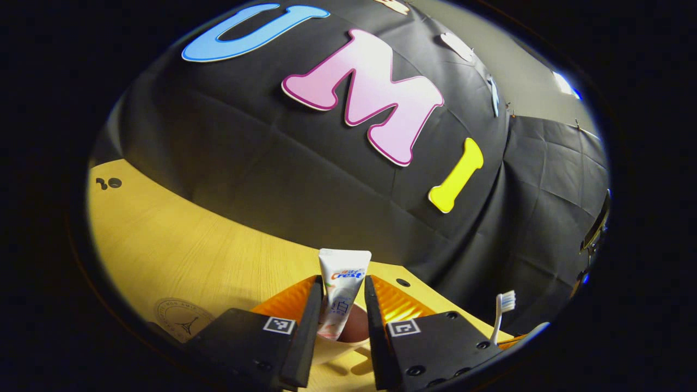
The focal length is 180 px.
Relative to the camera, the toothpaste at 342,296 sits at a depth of 11.6 centimeters.
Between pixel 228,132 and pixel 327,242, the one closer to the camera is pixel 228,132.
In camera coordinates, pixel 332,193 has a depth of 37.9 centimeters.
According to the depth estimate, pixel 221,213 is 32.3 centimeters from the camera.
